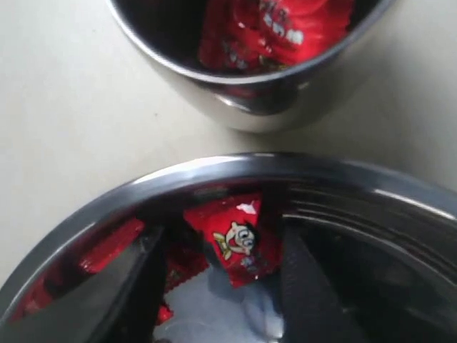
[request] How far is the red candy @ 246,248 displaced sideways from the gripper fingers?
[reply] 0.007 m to the right
